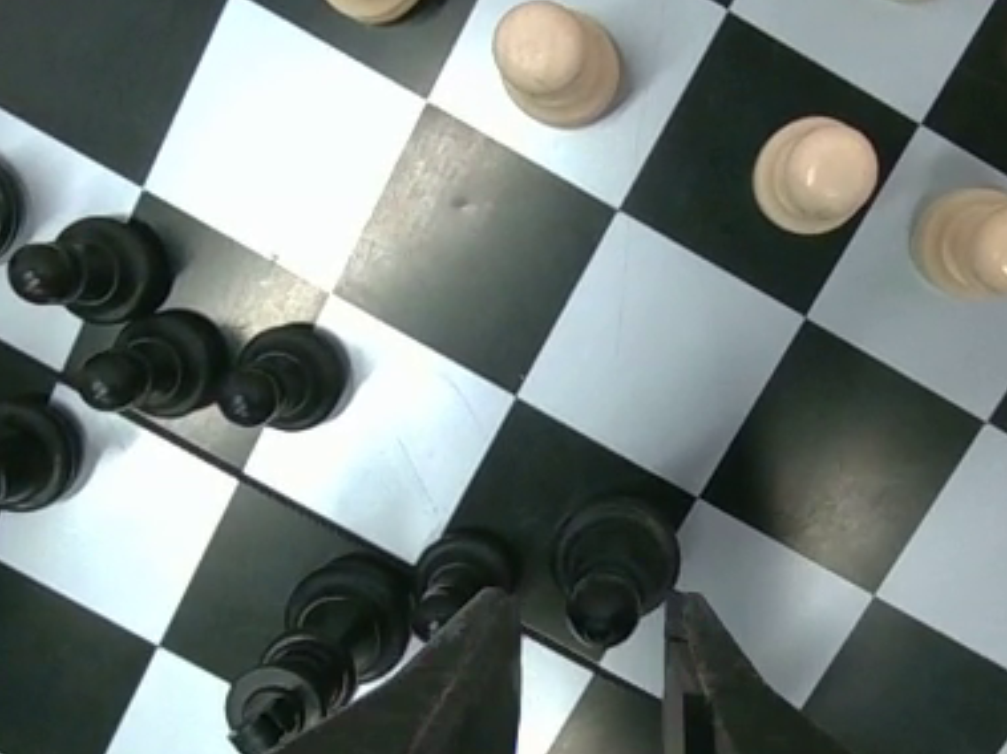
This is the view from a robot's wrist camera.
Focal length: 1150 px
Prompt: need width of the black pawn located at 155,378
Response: 1.4cm.

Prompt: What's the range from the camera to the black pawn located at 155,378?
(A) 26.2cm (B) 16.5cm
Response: (B) 16.5cm

